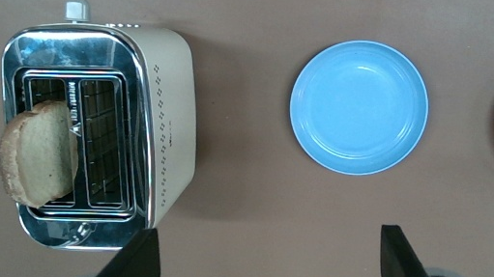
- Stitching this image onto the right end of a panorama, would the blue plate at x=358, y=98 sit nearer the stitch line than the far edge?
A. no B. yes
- A. no
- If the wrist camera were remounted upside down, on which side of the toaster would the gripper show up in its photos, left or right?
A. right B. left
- B. left
